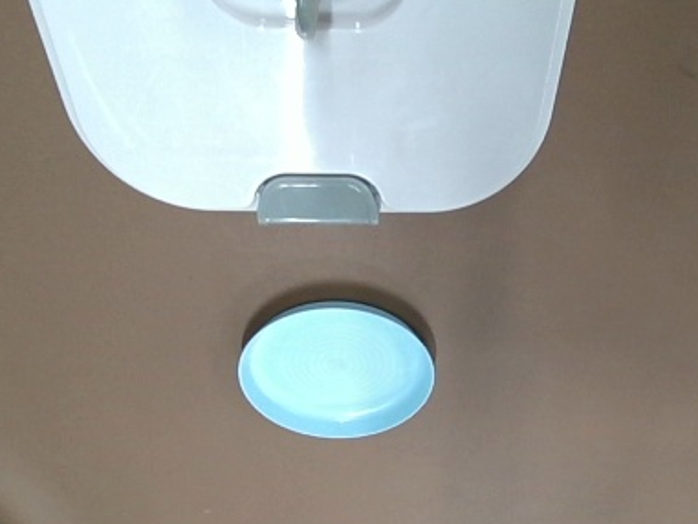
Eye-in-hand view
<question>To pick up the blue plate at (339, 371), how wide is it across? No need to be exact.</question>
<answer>roughly 19 centimeters</answer>
